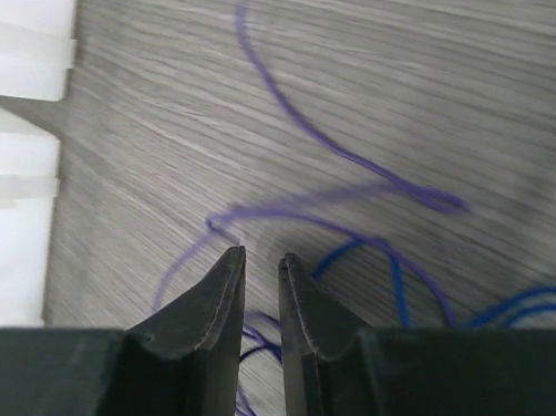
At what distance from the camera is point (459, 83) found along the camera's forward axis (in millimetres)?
115

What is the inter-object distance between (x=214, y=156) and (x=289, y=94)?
0.04m

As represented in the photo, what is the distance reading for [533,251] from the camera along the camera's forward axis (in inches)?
4.26

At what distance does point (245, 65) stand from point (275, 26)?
1.7 centimetres

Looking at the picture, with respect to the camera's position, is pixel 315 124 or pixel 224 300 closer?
pixel 224 300

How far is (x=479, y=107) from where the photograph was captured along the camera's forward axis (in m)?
0.11

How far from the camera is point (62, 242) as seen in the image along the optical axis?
238 mm

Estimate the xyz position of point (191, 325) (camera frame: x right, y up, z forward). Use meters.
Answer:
(-0.017, -0.023, 0.083)

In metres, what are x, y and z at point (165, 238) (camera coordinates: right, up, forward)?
(-0.049, -0.013, 0.187)

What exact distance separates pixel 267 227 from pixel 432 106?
6.8cm

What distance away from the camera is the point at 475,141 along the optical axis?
11.4 centimetres

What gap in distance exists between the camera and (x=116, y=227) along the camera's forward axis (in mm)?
207

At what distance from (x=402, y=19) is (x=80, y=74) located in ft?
0.54

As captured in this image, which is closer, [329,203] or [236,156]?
[329,203]

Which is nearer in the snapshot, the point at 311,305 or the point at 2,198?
the point at 311,305

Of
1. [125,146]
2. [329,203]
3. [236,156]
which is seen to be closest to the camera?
[329,203]

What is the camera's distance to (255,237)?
0.16 metres

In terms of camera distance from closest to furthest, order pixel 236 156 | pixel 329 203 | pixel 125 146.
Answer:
pixel 329 203
pixel 236 156
pixel 125 146

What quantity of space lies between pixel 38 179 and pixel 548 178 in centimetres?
22.6

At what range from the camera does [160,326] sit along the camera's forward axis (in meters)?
0.08

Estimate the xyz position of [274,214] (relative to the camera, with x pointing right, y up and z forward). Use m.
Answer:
(-0.001, -0.002, 0.153)

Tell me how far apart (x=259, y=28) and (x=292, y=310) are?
101 mm

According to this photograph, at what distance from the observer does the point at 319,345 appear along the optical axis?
71mm
